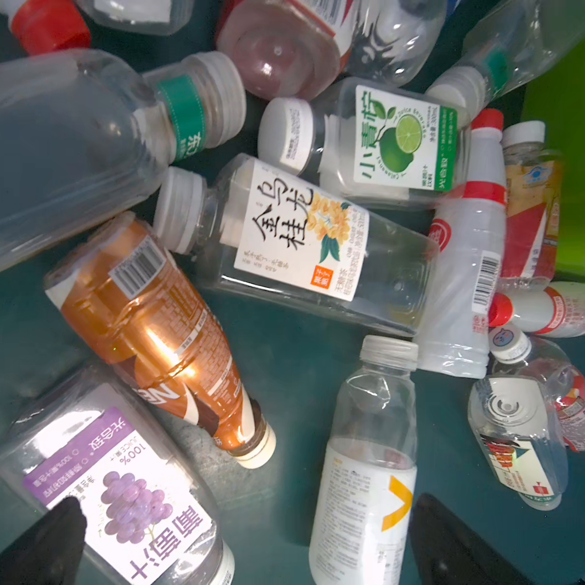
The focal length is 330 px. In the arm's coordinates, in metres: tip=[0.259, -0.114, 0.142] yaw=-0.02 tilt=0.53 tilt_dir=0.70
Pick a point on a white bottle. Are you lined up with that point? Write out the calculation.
White bottle: at (469, 224)
Spot straight below the gripper: (180, 400)
Gap right in the picture ≈ 0.220 m
Gap up in the picture ≈ 0.092 m
Picture right, in the arm's axes = (cos(yaw), sin(yaw)) = (cos(-0.02), sin(-0.02)) = (1.000, -0.020)
Picture up, in the arm's axes = (-sin(yaw), cos(yaw)) = (0.020, 1.000)
Move = gap right × picture right + gap up × picture up = 0.220 × (1.000, -0.020) + 0.092 × (0.020, 1.000) = (0.222, 0.088) m
New position = tip + move = (0.259, -0.114) + (0.222, 0.088) = (0.481, -0.026) m
Distance to move = √(0.222² + 0.088²) = 0.239 m
Lined up (within 0.02 m)? 0.239 ≥ 0.02, so no
